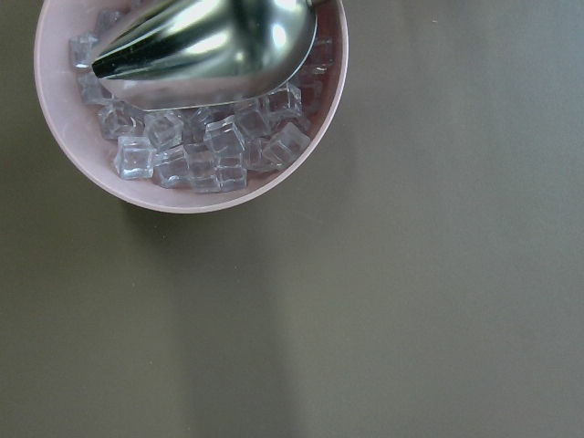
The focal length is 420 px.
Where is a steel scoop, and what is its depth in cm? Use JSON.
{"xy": [177, 54], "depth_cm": 26.9}
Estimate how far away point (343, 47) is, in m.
0.266
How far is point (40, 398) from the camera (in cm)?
37.2
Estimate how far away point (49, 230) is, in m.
0.372
